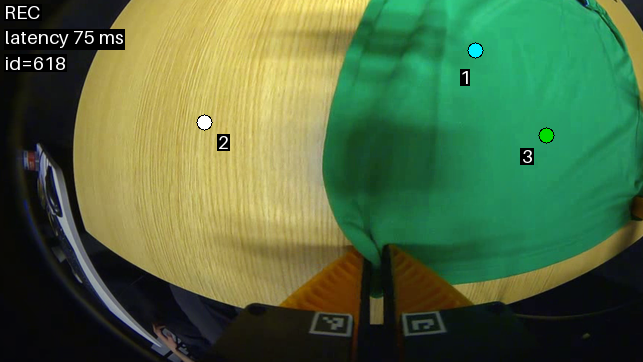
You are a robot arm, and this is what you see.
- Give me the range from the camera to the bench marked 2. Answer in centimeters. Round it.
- The camera is 15 centimeters from the bench marked 2.
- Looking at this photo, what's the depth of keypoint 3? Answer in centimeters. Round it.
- Roughly 11 centimeters.
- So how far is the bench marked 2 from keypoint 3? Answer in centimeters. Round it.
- I get 24 centimeters.
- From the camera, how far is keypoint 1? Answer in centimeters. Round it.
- I'd say 10 centimeters.
